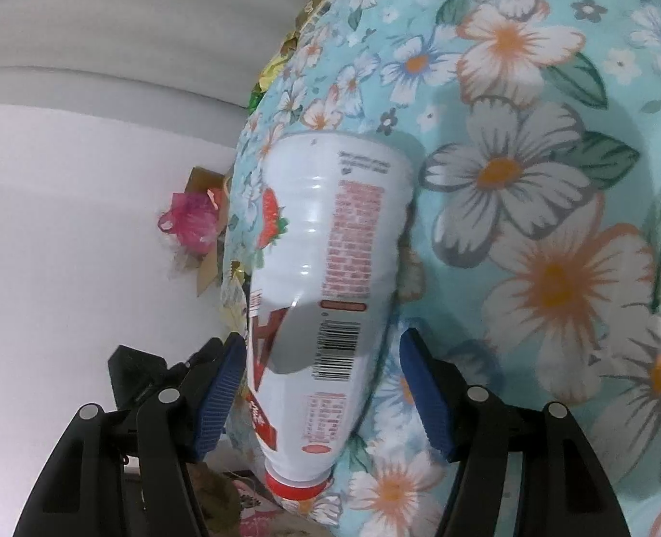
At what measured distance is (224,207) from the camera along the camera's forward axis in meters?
1.108

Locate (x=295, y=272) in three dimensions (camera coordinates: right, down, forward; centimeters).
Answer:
(-1.3, 0.2, 11.4)

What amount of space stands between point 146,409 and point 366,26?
284 millimetres

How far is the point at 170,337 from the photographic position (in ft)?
4.106

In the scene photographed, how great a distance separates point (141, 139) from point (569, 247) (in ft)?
4.223

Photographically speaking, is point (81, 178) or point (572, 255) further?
point (81, 178)

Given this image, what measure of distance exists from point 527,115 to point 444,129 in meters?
0.043

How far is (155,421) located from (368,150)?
0.374 feet

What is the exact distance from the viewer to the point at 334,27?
23.5cm

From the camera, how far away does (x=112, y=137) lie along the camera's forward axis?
2.827ft

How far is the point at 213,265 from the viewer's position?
112.1 centimetres

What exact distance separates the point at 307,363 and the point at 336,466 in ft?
0.283

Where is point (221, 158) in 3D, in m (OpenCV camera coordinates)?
(-0.453, -0.461, 1.128)

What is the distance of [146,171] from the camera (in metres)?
1.071

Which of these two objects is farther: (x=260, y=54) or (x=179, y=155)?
(x=179, y=155)

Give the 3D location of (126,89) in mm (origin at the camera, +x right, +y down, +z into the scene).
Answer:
(-837, -740, 850)

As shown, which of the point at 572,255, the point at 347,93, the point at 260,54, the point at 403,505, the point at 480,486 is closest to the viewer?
the point at 480,486

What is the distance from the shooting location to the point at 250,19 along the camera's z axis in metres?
0.736

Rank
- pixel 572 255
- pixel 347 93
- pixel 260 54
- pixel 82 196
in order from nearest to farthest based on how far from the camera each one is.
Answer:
pixel 572 255 → pixel 347 93 → pixel 260 54 → pixel 82 196

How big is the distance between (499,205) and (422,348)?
62mm

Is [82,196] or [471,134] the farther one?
[82,196]

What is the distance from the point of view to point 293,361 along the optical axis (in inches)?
4.68

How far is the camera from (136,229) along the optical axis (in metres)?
1.221
